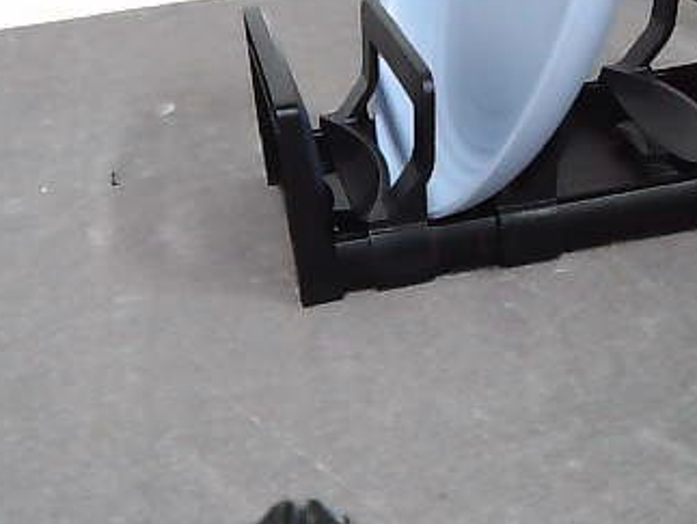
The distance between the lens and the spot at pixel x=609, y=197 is 38.0 cm.
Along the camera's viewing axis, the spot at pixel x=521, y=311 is 35.5 cm out.
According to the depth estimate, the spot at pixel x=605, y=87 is 47.3 cm from the camera.
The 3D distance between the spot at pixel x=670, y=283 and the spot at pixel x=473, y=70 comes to 12.3 cm.
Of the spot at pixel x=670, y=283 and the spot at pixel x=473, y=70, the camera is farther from the spot at pixel x=473, y=70.
